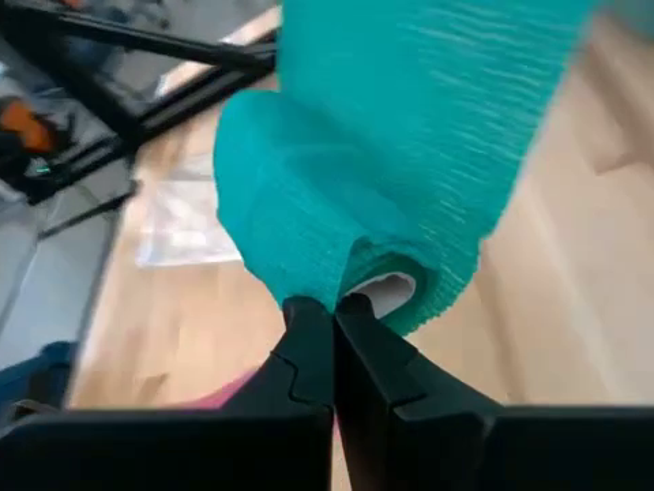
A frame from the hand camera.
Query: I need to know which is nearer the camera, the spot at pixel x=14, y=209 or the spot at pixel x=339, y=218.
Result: spot at pixel x=339, y=218
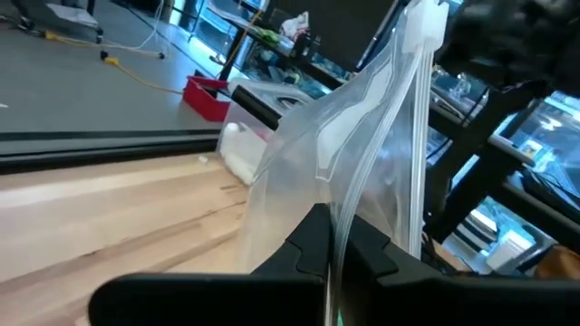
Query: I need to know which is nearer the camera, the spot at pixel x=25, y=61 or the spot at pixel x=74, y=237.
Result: spot at pixel x=74, y=237
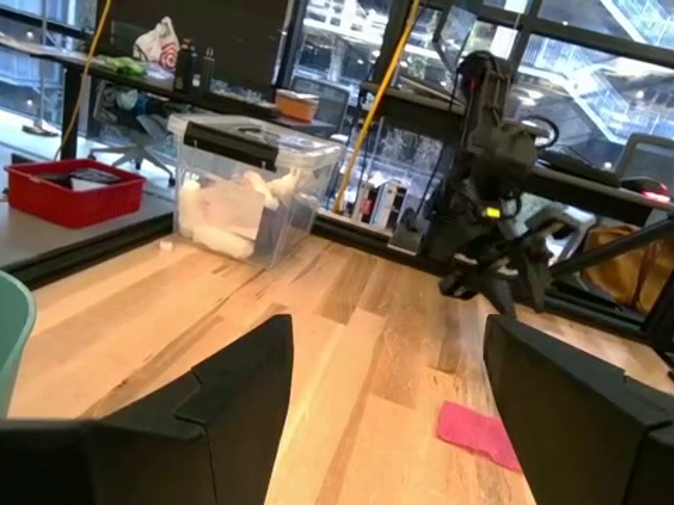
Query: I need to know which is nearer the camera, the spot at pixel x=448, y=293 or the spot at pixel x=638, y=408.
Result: spot at pixel x=638, y=408
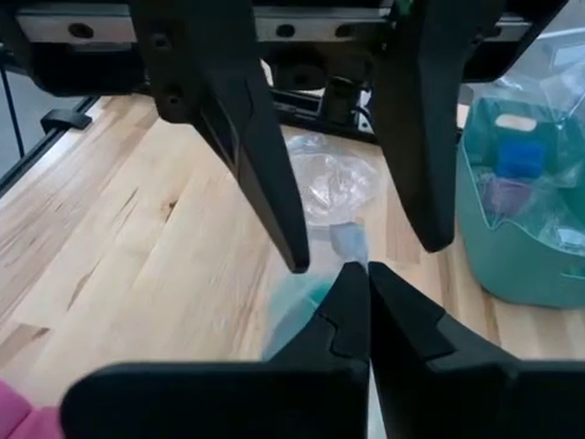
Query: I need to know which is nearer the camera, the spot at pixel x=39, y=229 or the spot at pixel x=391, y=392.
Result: spot at pixel x=391, y=392
